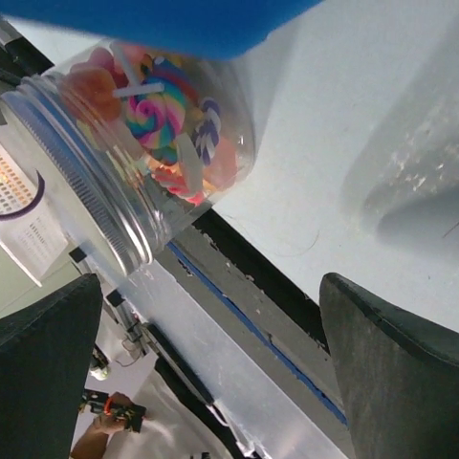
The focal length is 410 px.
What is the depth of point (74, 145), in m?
0.126
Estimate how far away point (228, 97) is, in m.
0.153
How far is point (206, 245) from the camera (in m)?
0.270
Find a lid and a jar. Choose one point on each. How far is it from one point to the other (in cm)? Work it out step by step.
Lid: pixel (214, 29), depth ≈ 5.3 cm
Jar: pixel (130, 121), depth ≈ 13.5 cm
Difference across the image ≈ 2.9 cm
Depth difference = 13.5 - 5.3 = 8.2 cm
Straight-line distance = sqrt(difference across the image^2 + depth difference^2) = sqrt(2.9^2 + 8.2^2) = 8.7 cm
